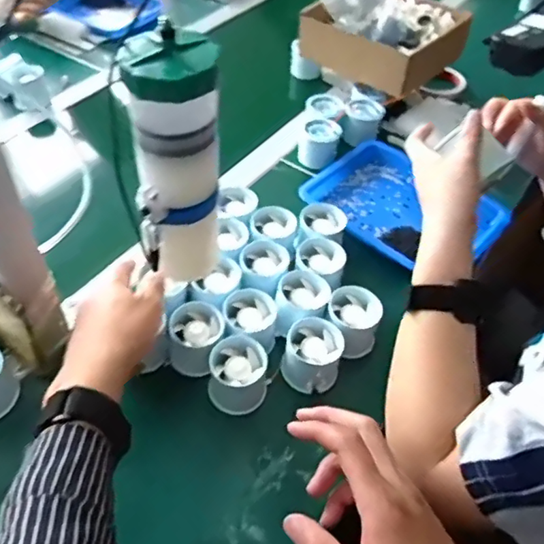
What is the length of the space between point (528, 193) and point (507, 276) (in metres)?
0.128

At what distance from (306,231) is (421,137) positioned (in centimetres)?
16.5

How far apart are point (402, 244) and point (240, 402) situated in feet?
0.952

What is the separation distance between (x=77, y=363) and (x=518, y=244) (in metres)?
0.592

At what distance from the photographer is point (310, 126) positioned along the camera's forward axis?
2.477ft

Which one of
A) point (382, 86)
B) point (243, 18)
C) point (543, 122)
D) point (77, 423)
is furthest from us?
point (243, 18)

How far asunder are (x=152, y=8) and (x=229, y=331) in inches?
35.86

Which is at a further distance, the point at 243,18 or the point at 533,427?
the point at 243,18

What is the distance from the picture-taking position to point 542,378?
0.415 m

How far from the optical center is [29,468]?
31.7 cm

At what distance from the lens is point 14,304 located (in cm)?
46.5

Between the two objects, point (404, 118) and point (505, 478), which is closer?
point (505, 478)

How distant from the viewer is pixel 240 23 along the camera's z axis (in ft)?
3.783

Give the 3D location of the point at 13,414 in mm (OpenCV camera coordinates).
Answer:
(-249, 137, 526)

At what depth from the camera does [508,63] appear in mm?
479

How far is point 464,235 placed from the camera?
472mm

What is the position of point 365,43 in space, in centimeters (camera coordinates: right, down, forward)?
(13.4, -32.5, 75.1)

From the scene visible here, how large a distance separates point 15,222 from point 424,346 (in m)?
0.341

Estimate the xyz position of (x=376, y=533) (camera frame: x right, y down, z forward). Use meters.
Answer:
(0.063, 0.158, 0.358)

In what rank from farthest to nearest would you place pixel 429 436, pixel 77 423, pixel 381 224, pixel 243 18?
pixel 243 18, pixel 381 224, pixel 429 436, pixel 77 423

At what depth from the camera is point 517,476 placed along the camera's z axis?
390mm

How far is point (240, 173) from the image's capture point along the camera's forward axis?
0.800 m

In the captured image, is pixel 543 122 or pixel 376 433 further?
pixel 543 122
